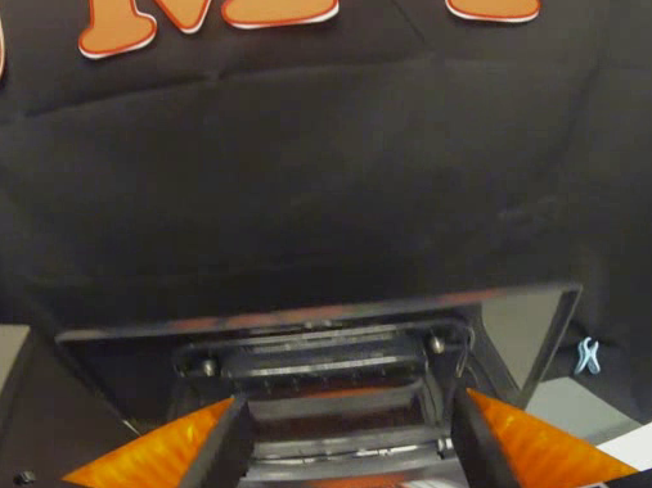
- what's the gap in depth from the surface at (43, 57) to the surface at (493, 191)
- 24.6 cm
- Any idea how far the surface at (443, 116) is from the surface at (27, 217)?
- 74.0 cm
- Tell me the distance from the viewpoint to the surface at (270, 7).
- 45.6 cm
